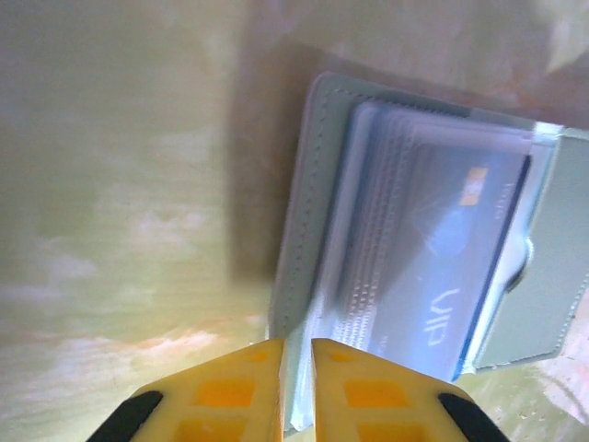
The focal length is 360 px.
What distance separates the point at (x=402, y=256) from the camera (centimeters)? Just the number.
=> 9.7
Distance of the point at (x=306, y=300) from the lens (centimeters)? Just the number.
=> 9.5
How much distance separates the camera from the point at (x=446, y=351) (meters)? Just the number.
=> 0.125
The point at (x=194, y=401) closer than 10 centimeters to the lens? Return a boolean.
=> true
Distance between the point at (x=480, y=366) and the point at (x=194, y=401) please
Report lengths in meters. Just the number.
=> 0.137
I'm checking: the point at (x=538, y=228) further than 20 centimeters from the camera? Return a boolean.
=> false
